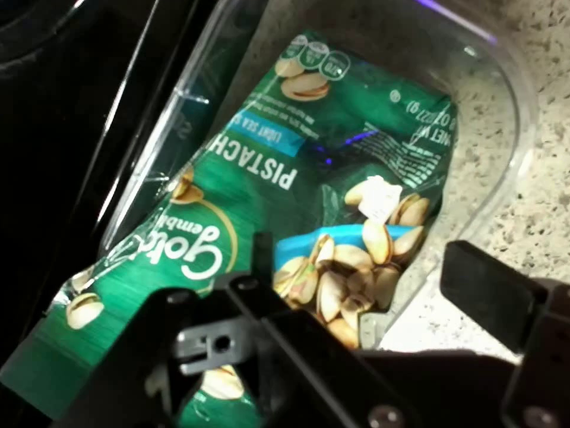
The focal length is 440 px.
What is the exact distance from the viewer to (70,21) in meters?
0.22

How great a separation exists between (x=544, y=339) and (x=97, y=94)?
21.5 centimetres

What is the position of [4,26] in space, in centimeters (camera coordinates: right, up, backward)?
(-14.3, 9.6, -22.1)

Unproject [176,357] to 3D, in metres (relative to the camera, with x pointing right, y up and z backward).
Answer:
(-0.025, -0.033, -0.099)

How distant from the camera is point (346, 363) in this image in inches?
3.34

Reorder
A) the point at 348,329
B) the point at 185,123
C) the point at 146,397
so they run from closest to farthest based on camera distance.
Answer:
the point at 146,397
the point at 348,329
the point at 185,123

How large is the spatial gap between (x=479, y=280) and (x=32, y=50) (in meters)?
0.23

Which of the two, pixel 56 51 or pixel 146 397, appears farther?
pixel 56 51

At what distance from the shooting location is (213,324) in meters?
0.11

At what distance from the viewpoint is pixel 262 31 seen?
0.802 ft

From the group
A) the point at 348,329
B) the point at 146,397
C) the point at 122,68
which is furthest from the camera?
the point at 122,68

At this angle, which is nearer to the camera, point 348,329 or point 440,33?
point 348,329

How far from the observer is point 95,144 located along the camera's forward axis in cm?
22.5

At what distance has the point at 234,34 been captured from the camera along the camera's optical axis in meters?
0.23

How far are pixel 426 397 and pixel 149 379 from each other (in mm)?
54

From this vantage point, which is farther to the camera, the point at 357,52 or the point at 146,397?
the point at 357,52

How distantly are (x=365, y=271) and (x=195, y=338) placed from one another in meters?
0.08

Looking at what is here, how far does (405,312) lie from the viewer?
0.824 feet

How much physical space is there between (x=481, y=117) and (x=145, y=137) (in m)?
0.17

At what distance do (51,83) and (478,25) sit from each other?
0.717ft

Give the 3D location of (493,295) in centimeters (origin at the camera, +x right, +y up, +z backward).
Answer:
(6.2, -2.4, -13.0)

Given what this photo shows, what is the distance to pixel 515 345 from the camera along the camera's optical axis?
91 millimetres

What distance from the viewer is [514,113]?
220 millimetres
